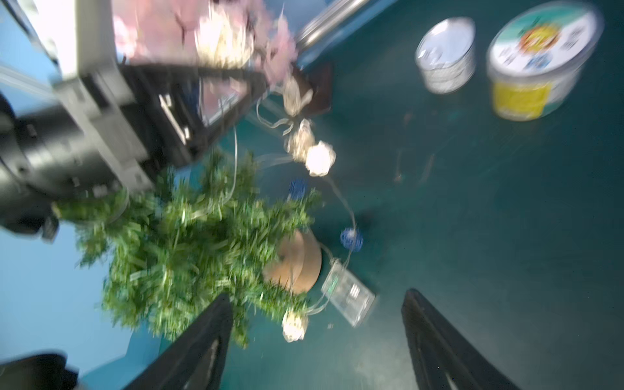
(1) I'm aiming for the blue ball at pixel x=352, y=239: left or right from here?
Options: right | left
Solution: right
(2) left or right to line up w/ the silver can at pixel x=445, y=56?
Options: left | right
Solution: right
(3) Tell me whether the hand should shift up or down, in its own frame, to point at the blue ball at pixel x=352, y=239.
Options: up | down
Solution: down
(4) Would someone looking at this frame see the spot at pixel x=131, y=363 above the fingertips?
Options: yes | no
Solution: no
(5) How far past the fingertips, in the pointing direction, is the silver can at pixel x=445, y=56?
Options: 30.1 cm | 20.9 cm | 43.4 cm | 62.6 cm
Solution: 30.1 cm
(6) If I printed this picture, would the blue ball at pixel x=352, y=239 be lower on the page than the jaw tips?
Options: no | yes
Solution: no
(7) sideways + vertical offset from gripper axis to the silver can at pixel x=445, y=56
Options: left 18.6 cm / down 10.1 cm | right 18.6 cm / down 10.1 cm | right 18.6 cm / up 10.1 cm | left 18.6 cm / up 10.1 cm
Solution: right 18.6 cm / up 10.1 cm
